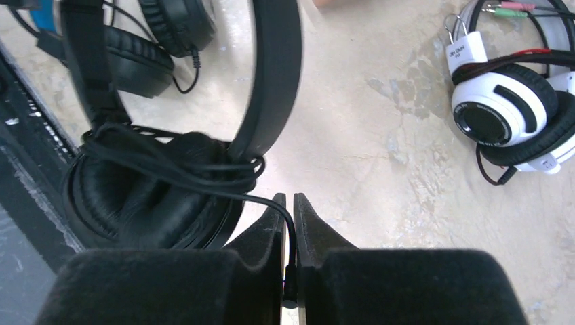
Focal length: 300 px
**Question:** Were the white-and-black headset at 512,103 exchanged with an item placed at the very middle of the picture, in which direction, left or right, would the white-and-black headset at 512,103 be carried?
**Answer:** left

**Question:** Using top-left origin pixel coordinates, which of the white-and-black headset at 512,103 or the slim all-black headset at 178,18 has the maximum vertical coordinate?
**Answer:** the white-and-black headset

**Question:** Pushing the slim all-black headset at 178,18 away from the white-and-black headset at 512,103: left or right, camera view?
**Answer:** left

